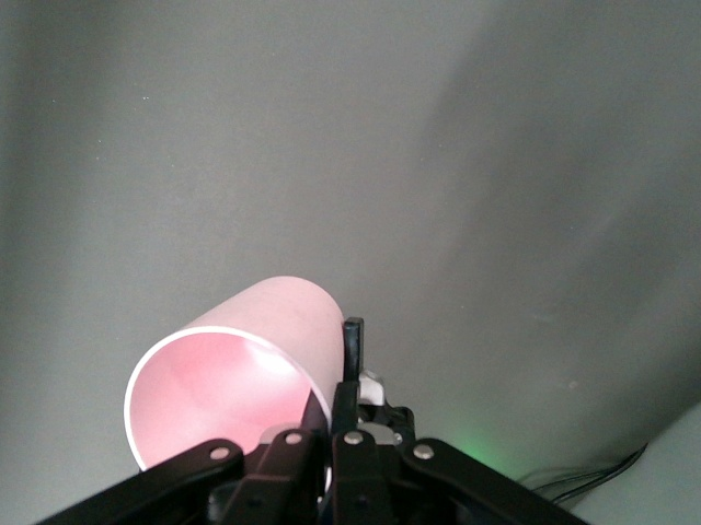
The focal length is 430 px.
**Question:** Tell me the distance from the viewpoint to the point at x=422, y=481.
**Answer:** It's roughly 10.3 centimeters from the lens.

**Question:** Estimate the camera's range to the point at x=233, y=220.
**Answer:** It's about 55.3 centimeters away.

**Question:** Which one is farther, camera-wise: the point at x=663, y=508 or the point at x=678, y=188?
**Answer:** The point at x=663, y=508 sits farther back.

